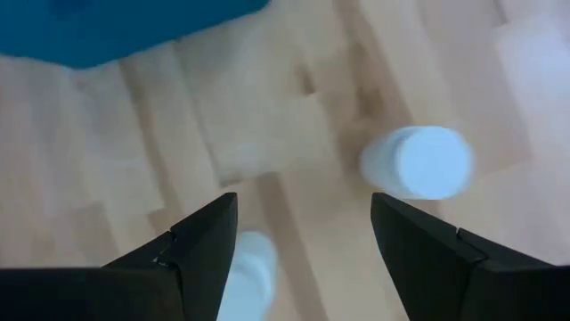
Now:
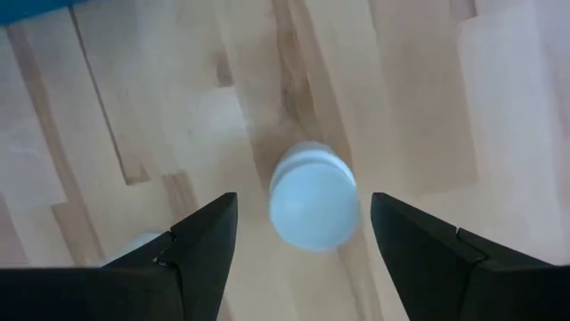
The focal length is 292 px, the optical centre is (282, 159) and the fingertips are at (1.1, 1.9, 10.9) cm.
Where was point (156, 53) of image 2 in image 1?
[248, 71]
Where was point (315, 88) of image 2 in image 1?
[383, 89]
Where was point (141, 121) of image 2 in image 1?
[234, 129]
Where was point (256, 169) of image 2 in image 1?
[339, 163]
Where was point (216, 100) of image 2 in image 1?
[301, 107]
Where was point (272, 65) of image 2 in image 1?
[347, 74]
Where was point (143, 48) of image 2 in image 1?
[237, 68]
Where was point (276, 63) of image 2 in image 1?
[350, 72]
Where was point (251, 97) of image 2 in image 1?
[330, 102]
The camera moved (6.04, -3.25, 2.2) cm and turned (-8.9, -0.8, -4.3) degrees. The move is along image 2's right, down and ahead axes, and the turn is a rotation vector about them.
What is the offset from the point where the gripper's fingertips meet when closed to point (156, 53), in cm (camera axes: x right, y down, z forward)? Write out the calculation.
Same point in image 1: (248, 71)
Lens distortion: small
Corrected for the turn = (248, 71) rotated by (8.9, 0.8, 4.3) degrees = (259, 16)
Shift in x = 259 - 156 = 103 px
Pixels from centre = 259 - 282 = -23 px
Depth = (focal length · move right - pixels from centre · move ahead) / shift = (292 · 6.04 - (-23) · 2.2) / 103 = (1763.68 - (-50.6)) / 103 = 1814.28 / 103 = 17.6 cm
Right of the camera = (x - centre x) · depth / focal length = (156 - 282) · 17.6 / 292 = -7.6 cm
Down from the camera = (y - centre y) · depth / focal length = (53 - 159) · 17.6 / 292 = -6.4 cm
From the fingertips = (right, down, depth) - fingertips = (-7.6, -6.4, 17.6) - (1.1, 1.9, 10.9) = (-8.7, -8.3, 6.7) cm
Would closing now pinch that exact spot? no
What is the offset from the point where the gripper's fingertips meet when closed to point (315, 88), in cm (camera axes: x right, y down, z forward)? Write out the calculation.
Same point in image 1: (383, 89)
Lens distortion: small
Corrected for the turn = (383, 89) rotated by (8.9, 0.8, 4.3) degrees = (400, 47)
Shift in x = 400 - 315 = 85 px
Pixels from centre = 400 - 282 = 118 px
Depth = (focal length · move right - pixels from centre · move ahead) / shift = (292 · 6.04 - 118 · 2.2) / 85 = (1763.68 - 259.6) / 85 = 1504.08 / 85 = 17.7 cm
Right of the camera = (x - centre x) · depth / focal length = (315 - 282) · 17.7 / 292 = 2.0 cm
Down from the camera = (y - centre y) · depth / focal length = (88 - 159) · 17.7 / 292 = -4.3 cm
From the fingertips = (right, down, depth) - fingertips = (2.0, -4.3, 17.7) - (1.1, 1.9, 10.9) = (0.9, -6.2, 6.8) cm
Would closing now pinch that exact spot? no
